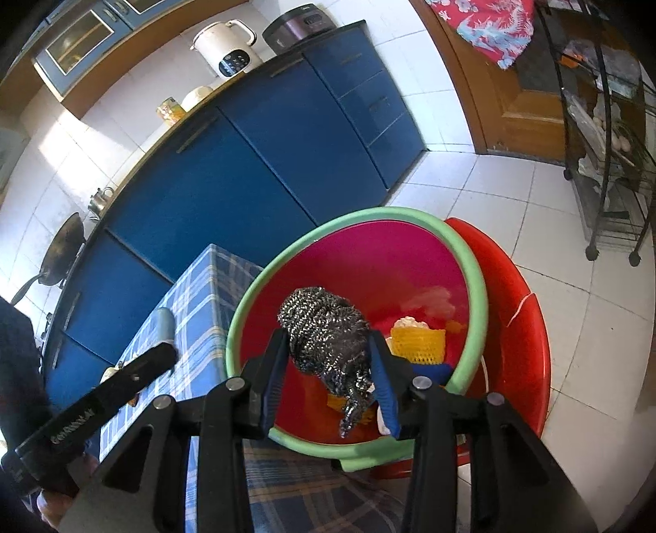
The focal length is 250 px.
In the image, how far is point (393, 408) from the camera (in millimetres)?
68

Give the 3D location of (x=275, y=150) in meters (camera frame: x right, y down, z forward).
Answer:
(-0.162, -0.385, 0.726)

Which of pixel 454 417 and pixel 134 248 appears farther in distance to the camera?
pixel 134 248

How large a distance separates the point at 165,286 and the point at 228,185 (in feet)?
1.179

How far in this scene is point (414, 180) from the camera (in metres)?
1.100

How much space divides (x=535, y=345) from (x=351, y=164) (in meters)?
0.919

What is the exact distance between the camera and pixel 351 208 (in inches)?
38.93

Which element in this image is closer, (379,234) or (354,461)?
(354,461)

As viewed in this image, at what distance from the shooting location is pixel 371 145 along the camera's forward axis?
947mm

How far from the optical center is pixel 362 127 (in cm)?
89.2

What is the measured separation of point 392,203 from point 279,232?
559 mm

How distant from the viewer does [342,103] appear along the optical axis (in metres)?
0.803

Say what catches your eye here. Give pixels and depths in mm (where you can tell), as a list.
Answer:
- white kettle (228, 49)
- yellow knitted scrap (418, 342): 354 mm
- wire rack (607, 135)
- tiled floor (513, 189): 749 mm
- red tub (521, 308): 161 mm
- basin (357, 215): 273 mm

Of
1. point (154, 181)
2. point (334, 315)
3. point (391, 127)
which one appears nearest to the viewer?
point (334, 315)

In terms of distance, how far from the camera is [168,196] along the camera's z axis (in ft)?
1.892

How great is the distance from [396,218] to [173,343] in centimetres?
33.8

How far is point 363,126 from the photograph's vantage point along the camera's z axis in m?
0.892

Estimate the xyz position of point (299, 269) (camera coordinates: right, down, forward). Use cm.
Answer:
(-3.4, -0.2, 31.1)
